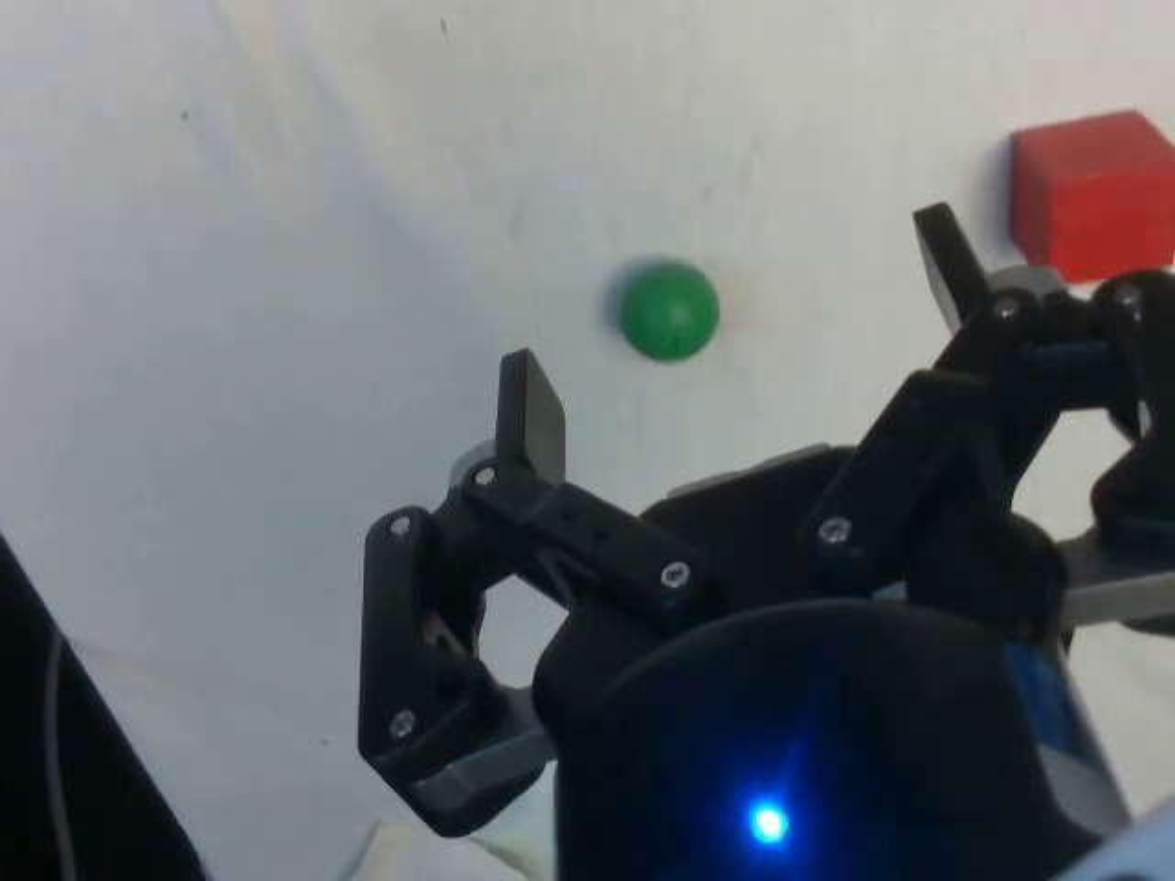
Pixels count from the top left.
* **the green ball @ column 667, row 309 grasp width (millimeters):** 41
* **the red cube @ column 1096, row 184 observed depth (millimeters):** 423
